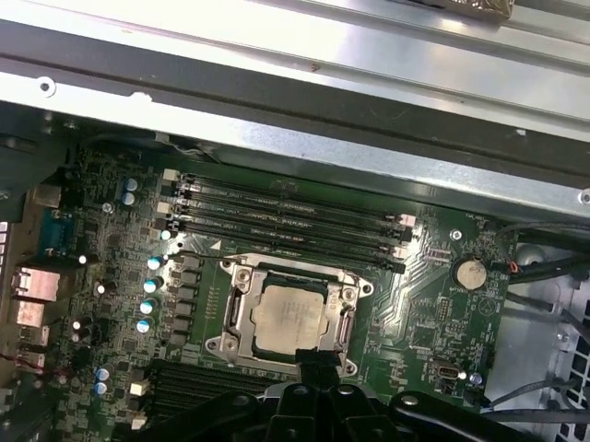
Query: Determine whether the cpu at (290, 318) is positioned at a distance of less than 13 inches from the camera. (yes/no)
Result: Yes.
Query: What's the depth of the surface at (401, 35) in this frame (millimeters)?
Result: 265 millimeters from the camera.
